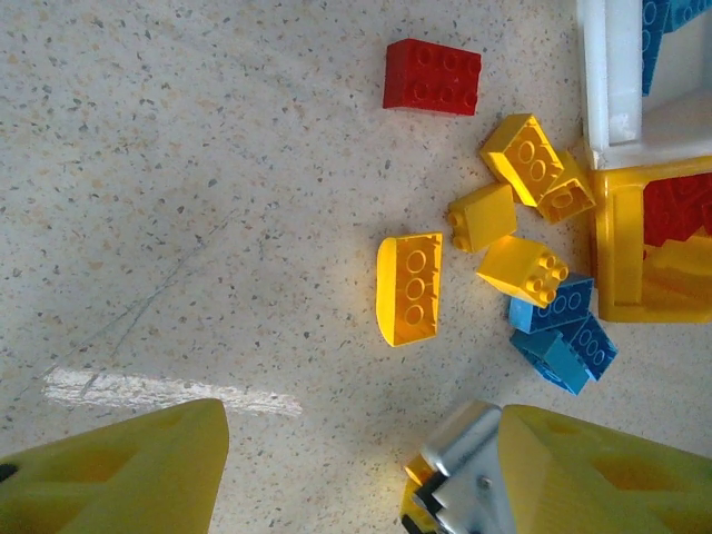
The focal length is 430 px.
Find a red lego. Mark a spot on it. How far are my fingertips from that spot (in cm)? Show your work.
Where the fingertips would meet: at (361, 425), depth ≈ 9.3 cm
Red lego: at (433, 76), depth ≈ 21.9 cm
Forward = object depth − fingertip depth = 21.9 − 9.3 = 12.6 cm
Right of the fingertips ≈ 3.8 cm
Down from the fingertips ≈ -13.1 cm
Total distance = √(forward² + right² + down²) = √(12.6² + 3.8² + (-13.1)²) = 18.6 cm
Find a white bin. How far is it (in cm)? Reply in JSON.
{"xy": [616, 78], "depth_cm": 25.4}
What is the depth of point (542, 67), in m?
0.276
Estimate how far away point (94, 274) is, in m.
0.188
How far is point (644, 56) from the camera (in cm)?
27.7
